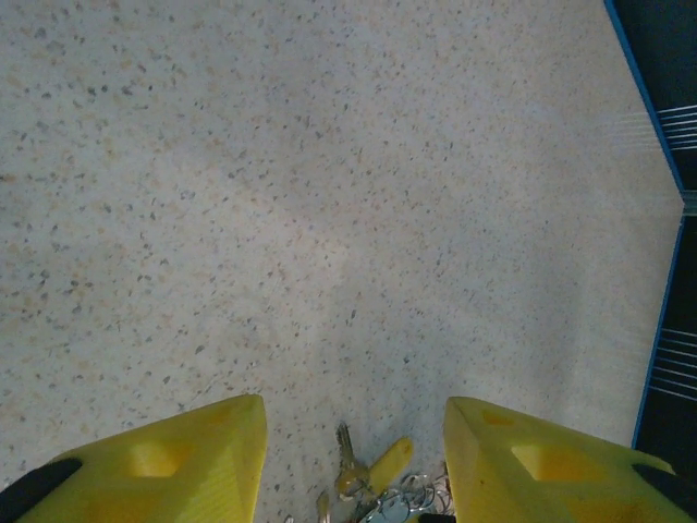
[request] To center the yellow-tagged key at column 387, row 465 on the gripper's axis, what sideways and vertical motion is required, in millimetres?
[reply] 23 right, then 182 down
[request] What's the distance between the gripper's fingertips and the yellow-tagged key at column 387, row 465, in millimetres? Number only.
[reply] 222
